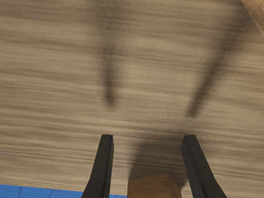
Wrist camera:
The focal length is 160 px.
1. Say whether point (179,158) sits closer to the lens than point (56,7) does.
no
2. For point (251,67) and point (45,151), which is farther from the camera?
point (45,151)
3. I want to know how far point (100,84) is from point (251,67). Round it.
0.08 metres
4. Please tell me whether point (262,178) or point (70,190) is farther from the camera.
point (70,190)
